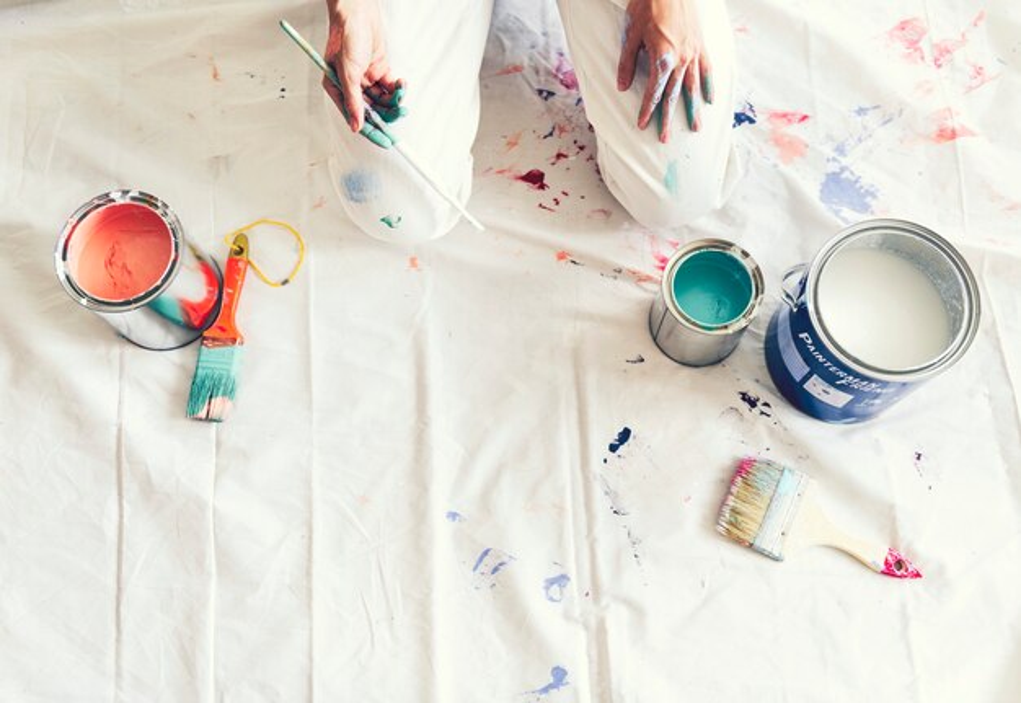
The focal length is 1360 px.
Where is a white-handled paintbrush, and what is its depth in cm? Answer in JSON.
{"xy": [379, 124], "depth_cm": 127.3}
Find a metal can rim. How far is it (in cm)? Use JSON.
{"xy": [951, 258], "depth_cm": 127.6}
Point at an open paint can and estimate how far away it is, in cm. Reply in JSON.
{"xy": [871, 320], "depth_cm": 130.0}
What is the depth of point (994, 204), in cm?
142.7
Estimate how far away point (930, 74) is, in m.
1.469
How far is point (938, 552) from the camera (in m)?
1.316
